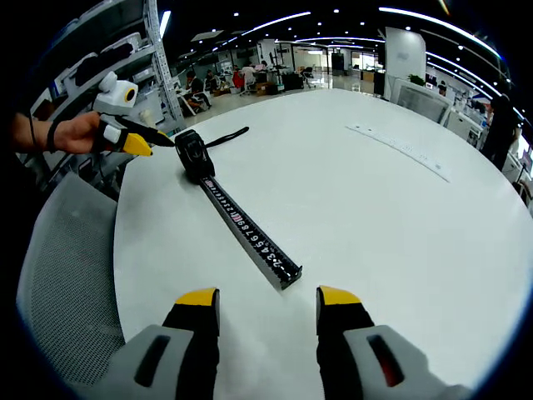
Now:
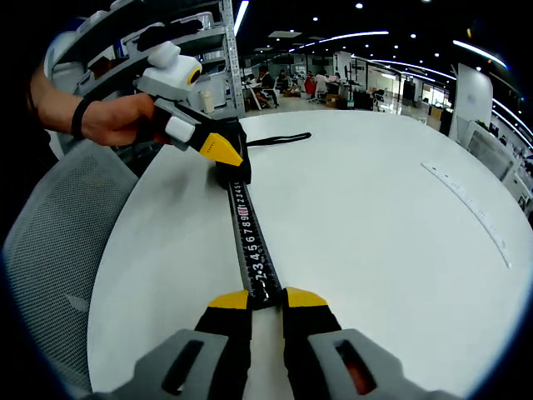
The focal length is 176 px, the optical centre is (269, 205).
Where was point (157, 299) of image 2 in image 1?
[181, 274]
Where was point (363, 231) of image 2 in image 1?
[308, 180]
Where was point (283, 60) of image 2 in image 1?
[208, 60]
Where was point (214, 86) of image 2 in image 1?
[152, 104]
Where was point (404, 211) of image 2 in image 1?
[336, 161]
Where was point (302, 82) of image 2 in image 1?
[230, 78]
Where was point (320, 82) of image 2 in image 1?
[247, 74]
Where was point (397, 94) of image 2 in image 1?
[326, 67]
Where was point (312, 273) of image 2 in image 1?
[282, 213]
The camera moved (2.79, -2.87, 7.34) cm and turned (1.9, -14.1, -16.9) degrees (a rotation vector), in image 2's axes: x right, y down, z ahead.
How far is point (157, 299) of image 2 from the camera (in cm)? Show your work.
In image 1: (181, 274)
Lens distortion: too large to triangulate
Depth by eye ≈ 12.4 cm
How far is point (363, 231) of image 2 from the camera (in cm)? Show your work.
In image 1: (308, 180)
Lens distortion: too large to triangulate
Depth by eye ≈ 16.7 cm
